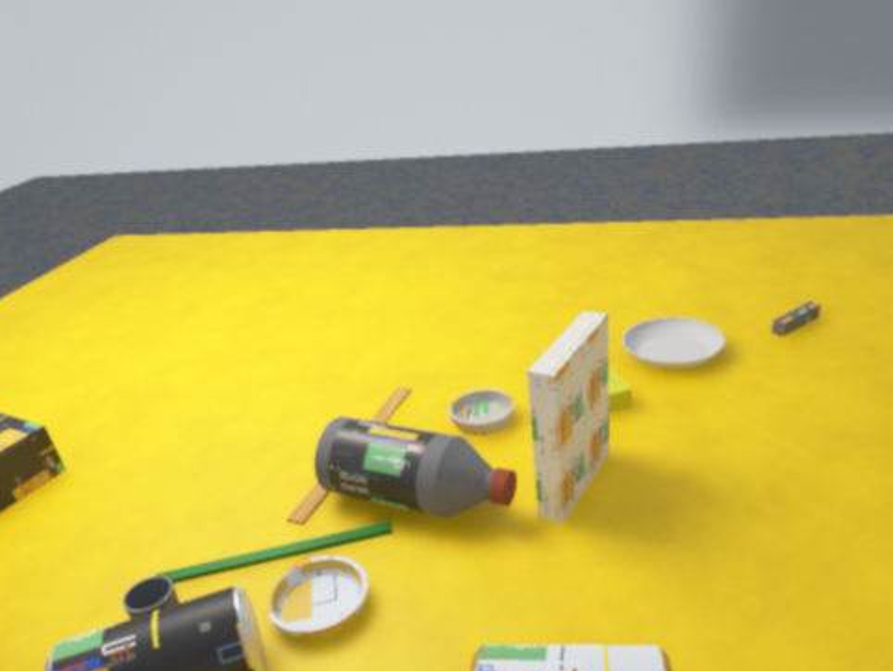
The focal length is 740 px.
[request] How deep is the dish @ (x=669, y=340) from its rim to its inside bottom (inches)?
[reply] roughly 0.6 inches
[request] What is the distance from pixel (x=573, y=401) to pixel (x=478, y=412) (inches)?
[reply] roughly 7.8 inches
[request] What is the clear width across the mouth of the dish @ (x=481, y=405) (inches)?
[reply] roughly 2.4 inches
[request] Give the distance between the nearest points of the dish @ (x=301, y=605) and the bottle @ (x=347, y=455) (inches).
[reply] roughly 2.5 inches
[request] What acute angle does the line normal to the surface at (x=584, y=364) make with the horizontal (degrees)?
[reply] roughly 0°
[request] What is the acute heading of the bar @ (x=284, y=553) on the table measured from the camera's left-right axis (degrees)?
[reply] roughly 11°
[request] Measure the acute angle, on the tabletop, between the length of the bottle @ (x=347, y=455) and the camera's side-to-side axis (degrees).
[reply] roughly 27°
